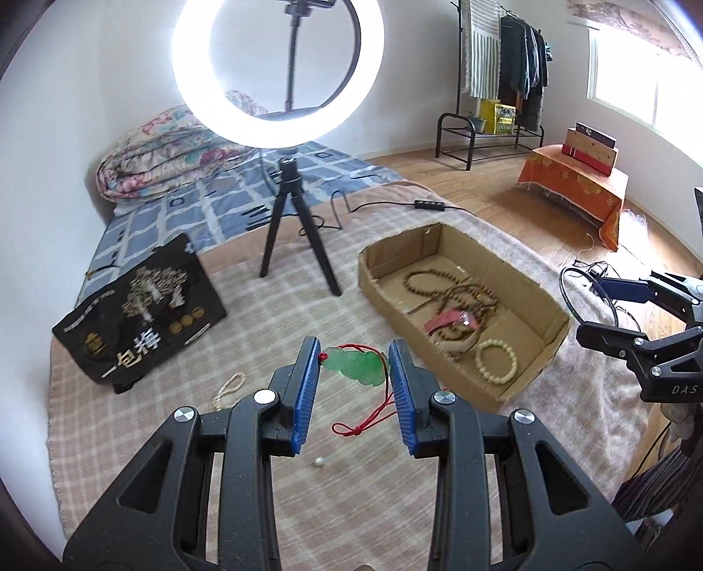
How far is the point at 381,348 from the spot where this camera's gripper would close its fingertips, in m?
0.205

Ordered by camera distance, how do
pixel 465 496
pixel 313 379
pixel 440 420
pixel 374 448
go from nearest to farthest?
pixel 465 496 → pixel 440 420 → pixel 313 379 → pixel 374 448

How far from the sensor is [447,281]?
0.397 m

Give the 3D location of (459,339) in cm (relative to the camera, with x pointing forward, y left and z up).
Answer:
(31.8, -13.6, -8.0)

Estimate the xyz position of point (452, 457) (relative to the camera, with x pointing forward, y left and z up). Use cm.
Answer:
(5.4, -2.6, -4.6)

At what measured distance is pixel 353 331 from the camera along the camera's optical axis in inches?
13.67

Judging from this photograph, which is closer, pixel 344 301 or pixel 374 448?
pixel 374 448

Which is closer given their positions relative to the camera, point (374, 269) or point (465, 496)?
point (465, 496)

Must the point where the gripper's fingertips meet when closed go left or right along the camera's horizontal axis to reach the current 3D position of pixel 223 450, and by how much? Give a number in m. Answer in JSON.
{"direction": "left", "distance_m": 0.040}

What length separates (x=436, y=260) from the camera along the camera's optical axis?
0.436m

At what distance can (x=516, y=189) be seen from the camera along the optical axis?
4.935ft

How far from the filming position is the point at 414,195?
25.32 inches

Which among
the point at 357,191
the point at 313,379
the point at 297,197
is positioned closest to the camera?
the point at 313,379

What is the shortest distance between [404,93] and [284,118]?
6.372 ft

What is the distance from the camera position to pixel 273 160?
99.4 cm

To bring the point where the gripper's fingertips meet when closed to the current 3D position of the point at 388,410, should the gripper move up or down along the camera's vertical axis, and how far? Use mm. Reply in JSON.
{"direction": "down", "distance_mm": 108}

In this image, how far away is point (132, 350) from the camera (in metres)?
0.258

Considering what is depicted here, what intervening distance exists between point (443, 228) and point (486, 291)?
123 mm

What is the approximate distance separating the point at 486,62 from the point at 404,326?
86.58 inches

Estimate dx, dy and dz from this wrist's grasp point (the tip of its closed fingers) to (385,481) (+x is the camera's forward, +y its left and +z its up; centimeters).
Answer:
(7.3, -3.2, -16.2)

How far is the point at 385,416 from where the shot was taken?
10.13 inches

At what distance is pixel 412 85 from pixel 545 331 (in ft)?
6.884

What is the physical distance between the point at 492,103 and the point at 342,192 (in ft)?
6.238

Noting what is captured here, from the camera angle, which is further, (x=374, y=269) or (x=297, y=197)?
(x=374, y=269)

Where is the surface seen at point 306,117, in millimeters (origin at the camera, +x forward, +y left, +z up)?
(279, 54, 190)

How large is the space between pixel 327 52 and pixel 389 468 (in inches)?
75.03

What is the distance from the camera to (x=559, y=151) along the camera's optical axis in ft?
4.392
